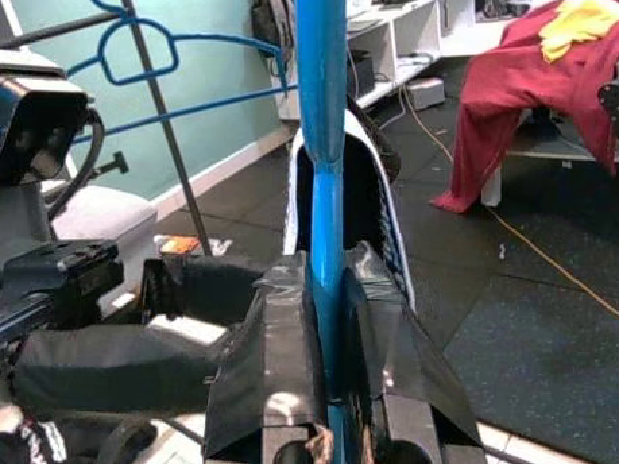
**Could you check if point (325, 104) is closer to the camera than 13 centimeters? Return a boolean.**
True

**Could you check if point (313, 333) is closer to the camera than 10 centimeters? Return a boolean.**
True

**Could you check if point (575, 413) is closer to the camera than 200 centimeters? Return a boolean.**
True

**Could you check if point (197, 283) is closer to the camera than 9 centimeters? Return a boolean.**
False

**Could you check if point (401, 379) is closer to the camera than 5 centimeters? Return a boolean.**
False

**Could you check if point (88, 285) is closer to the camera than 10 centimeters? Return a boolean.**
False

